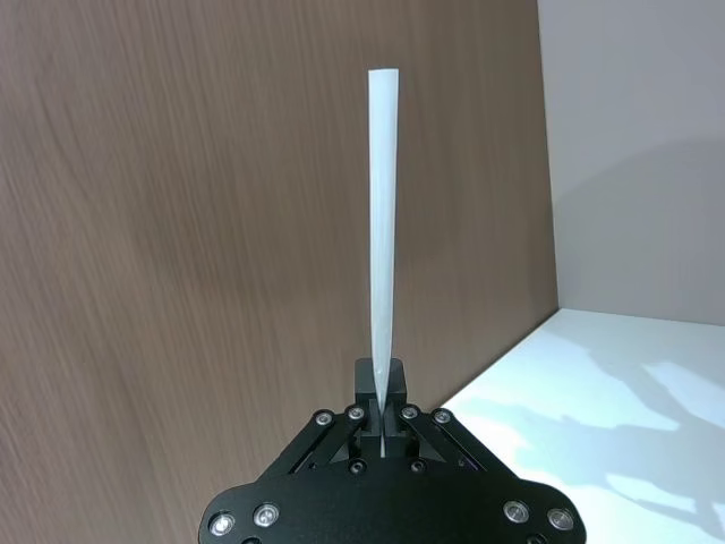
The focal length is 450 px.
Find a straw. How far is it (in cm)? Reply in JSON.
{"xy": [381, 228], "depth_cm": 15.2}
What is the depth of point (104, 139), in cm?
26.7
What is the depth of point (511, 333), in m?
0.666
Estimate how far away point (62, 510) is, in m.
0.268
